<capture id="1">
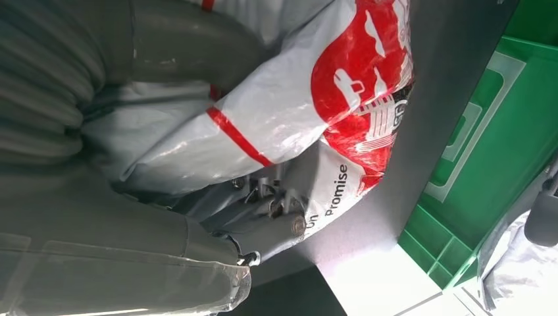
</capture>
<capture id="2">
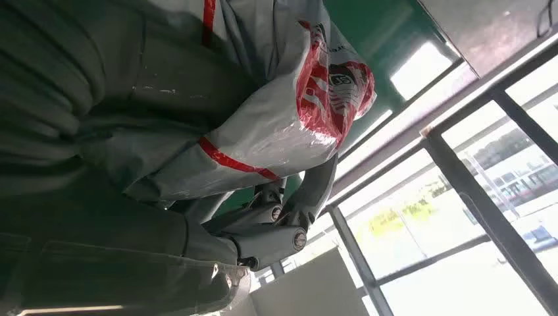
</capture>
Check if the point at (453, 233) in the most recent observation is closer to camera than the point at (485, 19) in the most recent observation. no
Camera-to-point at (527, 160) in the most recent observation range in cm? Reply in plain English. 182.0 cm from the camera.
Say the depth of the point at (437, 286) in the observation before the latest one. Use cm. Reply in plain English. 46.7 cm or so.
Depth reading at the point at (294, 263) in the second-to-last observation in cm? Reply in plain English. It's about 37.0 cm away.
